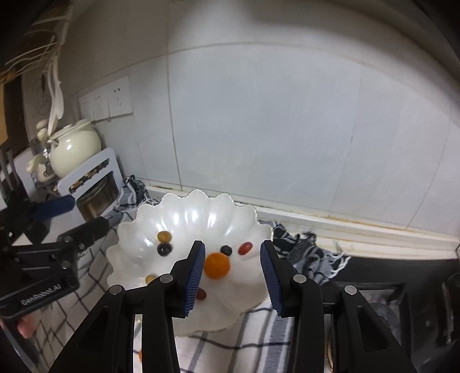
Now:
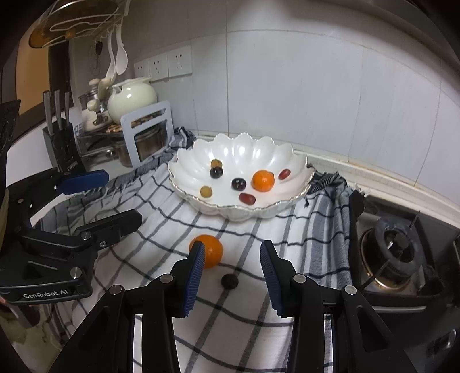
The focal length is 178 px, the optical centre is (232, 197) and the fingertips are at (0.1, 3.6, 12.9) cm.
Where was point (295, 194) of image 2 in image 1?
[255, 282]
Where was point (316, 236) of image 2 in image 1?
[274, 340]
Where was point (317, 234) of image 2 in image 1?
[276, 336]
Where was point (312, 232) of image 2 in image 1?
[270, 338]
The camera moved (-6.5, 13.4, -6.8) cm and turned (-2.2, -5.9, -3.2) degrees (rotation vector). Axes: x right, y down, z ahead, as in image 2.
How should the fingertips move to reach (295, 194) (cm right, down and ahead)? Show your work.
Same point in image 1: (255, 282)
Lens distortion: too large to triangulate
Depth: about 30.4 cm
Right of the camera: about 11.2 cm
Down from the camera: about -0.4 cm
Offset = (right, down, depth) - fingertips = (11.2, -0.4, 30.4) - (0.1, 3.6, 12.9) = (11.1, -4.0, 17.5) cm
Is that point where the fingertips would close? no
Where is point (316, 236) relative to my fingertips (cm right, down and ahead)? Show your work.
Same point in image 1: (274, 340)
Lens distortion: too large to triangulate
Depth: about 25.2 cm
Right of the camera: about 13.2 cm
Down from the camera: about 6.2 cm
Offset = (right, down, depth) - fingertips = (13.2, 6.2, 25.2) - (0.1, 3.6, 12.9) = (13.1, 2.6, 12.3) cm
Is that point where the fingertips would close? no
